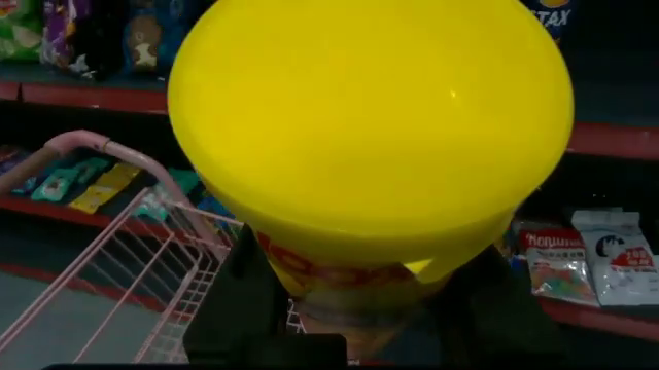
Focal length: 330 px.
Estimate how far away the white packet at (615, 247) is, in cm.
70.0
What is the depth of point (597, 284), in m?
0.680
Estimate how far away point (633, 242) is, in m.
0.724
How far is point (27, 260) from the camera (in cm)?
139.2
